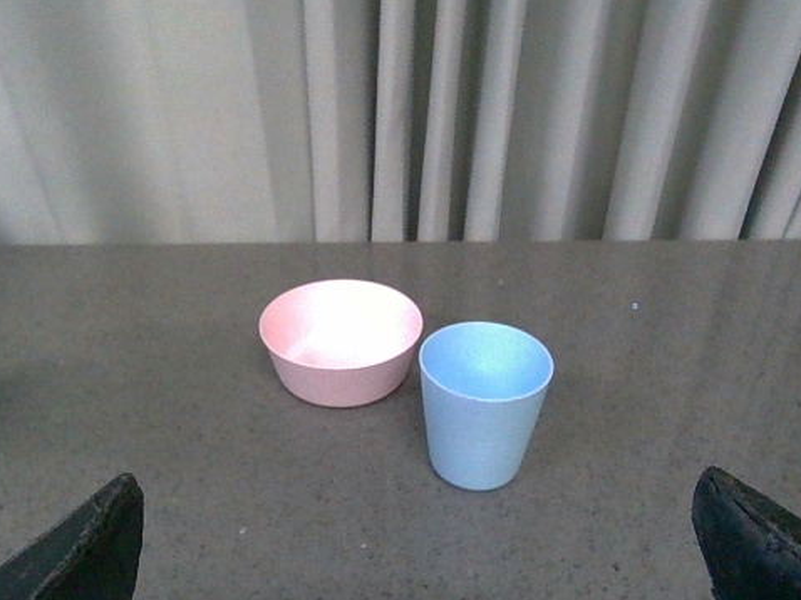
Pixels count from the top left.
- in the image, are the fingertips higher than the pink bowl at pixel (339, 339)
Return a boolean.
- False
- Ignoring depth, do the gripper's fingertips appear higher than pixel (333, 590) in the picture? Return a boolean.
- True
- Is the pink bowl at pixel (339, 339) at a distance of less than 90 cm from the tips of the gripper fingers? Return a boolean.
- True
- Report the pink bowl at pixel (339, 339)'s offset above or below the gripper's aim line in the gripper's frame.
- 20.3 cm down
